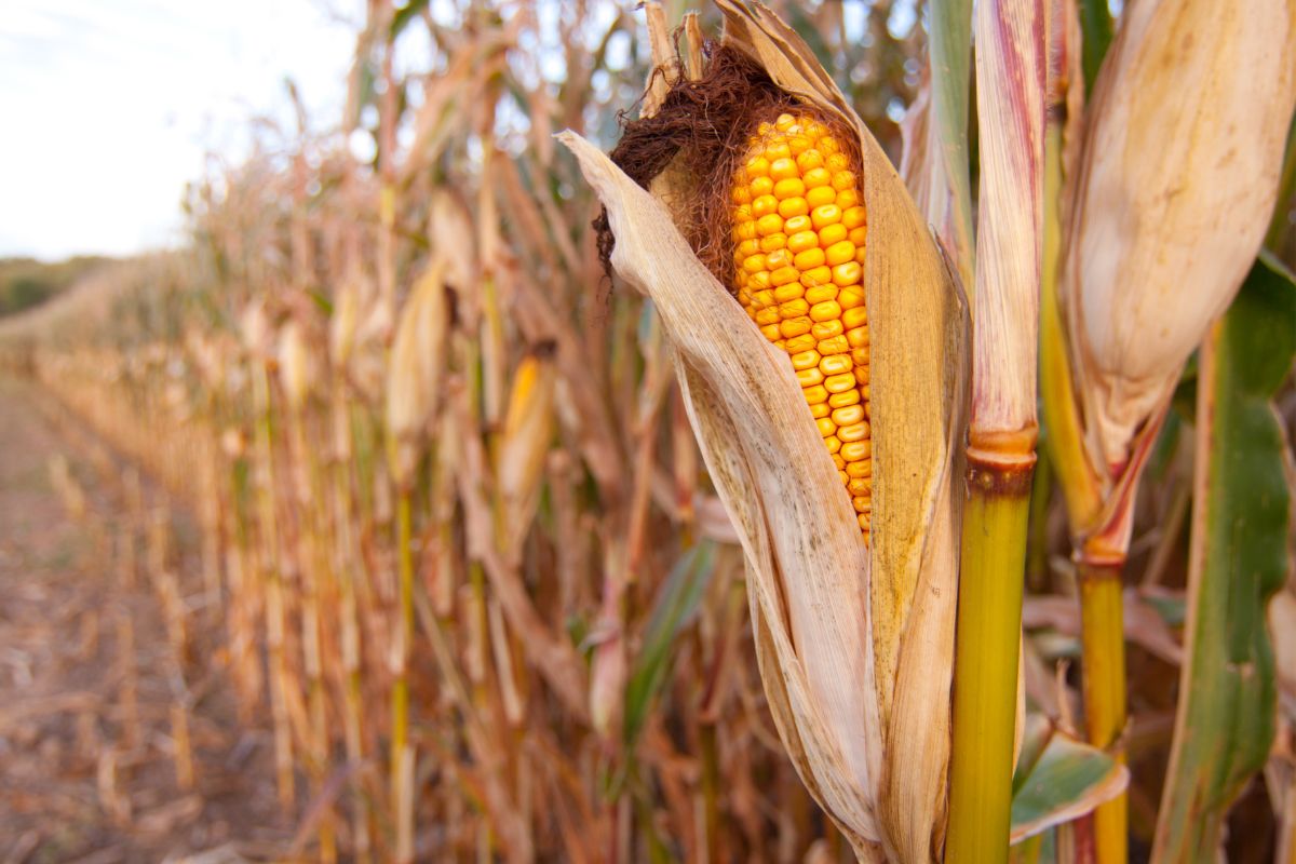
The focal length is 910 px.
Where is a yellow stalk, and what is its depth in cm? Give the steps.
Pixel: (272, 584)
Edges: (257, 363), (287, 806)
Apparent span = √((287 - 257)² + (806 - 363)²) = 444 px
Physical span ≈ 70.3 cm
Distance from the camera = focal length × physical span / apparent span = 910 × 70.3 / 444 = 144.1 cm
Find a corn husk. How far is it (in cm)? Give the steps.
Pixel: (415, 372)
Edges: (396, 483), (433, 264)
Apparent span = √((433 - 396)² + (483 - 264)²) = 222 px
Physical span ≈ 21.9 cm
Distance from the camera = focal length × physical span / apparent span = 910 × 21.9 / 222 = 89.8 cm
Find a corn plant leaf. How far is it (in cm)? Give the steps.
Pixel: (663, 635)
Edges: (628, 752), (702, 541)
Apparent span = √((702 - 628)² + (752 - 541)²) = 224 px
Physical span ≈ 18.4 cm
Distance from the camera = focal length × physical span / apparent span = 910 × 18.4 / 224 = 74.8 cm
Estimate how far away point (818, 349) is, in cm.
39.6
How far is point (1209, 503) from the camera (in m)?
0.516
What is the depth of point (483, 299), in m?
0.863
